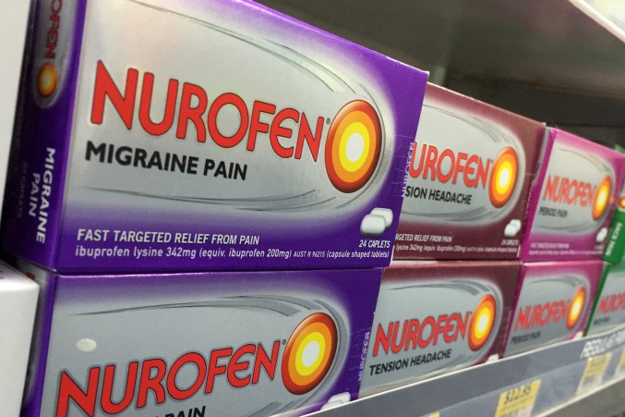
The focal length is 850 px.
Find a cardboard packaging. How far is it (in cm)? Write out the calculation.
Location: (466, 180)
Edges: (448, 258), (485, 104)
Span in pixels = sqrt((485 - 448)**2 + (258 - 104)**2) = 158 px
Real span ~ 7.1 cm
Distance = focal length * real span / span in pixels = 850 * 7.1 / 158 = 38.2 cm
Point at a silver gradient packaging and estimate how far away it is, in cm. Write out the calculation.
Location: (438, 320)
Edges: (362, 374), (519, 270)
Span in pixels = sqrt((519 - 362)**2 + (374 - 270)**2) = 188 px
Real span ~ 8.5 cm
Distance = focal length * real span / span in pixels = 850 * 8.5 / 188 = 38.4 cm
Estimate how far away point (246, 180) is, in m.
0.29
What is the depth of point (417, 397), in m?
0.39
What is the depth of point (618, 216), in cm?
51.3
